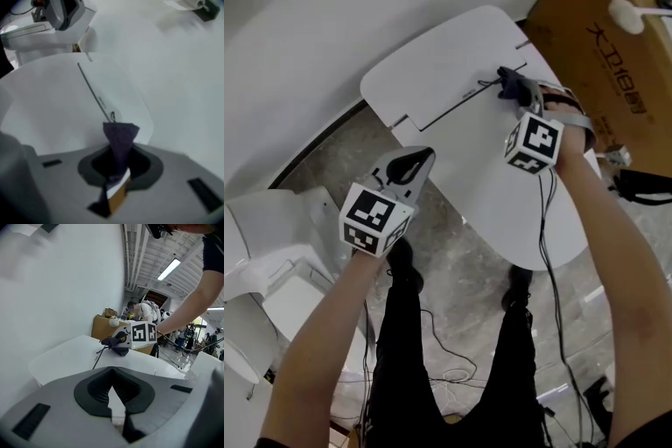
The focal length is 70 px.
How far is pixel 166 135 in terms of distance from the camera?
1.117 feet

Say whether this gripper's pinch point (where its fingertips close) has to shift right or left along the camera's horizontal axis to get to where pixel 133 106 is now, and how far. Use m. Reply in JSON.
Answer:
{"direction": "right", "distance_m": 0.067}

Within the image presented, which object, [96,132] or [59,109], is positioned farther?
[96,132]

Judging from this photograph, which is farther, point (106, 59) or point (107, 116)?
point (106, 59)

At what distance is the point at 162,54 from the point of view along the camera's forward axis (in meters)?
0.197

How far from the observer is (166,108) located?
29.5 cm

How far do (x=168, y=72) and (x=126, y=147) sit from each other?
1.208 feet

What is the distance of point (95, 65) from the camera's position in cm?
18.0

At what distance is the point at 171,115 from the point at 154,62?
0.981 ft

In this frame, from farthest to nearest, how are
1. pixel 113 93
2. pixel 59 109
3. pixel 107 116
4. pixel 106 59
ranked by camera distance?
1. pixel 106 59
2. pixel 113 93
3. pixel 107 116
4. pixel 59 109

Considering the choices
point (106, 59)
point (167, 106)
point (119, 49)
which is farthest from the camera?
point (119, 49)

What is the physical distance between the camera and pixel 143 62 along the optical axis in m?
0.278

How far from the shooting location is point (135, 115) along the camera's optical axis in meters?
0.220

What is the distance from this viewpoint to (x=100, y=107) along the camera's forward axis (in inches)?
6.22

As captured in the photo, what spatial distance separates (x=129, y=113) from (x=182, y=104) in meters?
0.300

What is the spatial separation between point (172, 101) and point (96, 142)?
38.3 centimetres

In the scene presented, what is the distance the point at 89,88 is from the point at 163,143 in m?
0.559

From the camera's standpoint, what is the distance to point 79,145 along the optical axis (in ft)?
0.374

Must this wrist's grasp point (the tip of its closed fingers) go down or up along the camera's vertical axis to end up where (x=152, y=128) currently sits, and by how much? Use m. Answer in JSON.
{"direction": "down", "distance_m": 0.027}

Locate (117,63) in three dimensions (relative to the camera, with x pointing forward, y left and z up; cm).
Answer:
(24.1, -1.6, 20.6)

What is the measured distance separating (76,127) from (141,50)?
1.432ft

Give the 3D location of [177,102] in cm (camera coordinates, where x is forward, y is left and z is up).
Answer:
(23.9, -33.2, 4.6)

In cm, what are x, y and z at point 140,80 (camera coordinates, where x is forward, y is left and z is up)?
(33.4, -16.1, 18.1)

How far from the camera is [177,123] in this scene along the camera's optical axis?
26.9 centimetres

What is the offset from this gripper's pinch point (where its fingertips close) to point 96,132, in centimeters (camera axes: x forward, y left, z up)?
(3.1, 4.1, 0.7)

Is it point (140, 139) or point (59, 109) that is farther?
point (140, 139)

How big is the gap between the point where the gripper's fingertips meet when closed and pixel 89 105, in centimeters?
9.6
